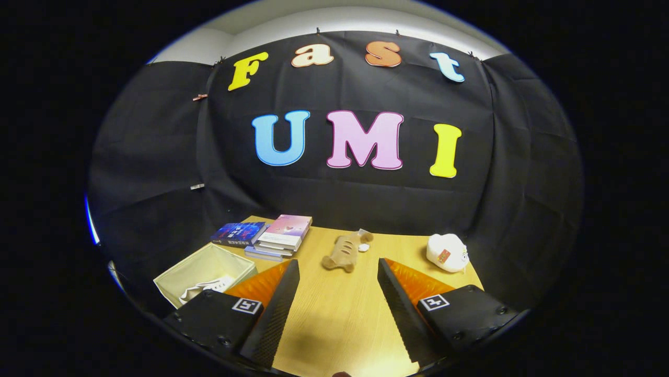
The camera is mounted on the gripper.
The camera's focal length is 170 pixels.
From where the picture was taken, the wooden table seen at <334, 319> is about thirty-three centimetres away.
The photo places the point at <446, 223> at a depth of seventy-nine centimetres.
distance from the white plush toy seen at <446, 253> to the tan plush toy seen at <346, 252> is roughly thirty-four centimetres
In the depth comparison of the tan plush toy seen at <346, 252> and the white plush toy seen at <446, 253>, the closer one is the white plush toy.
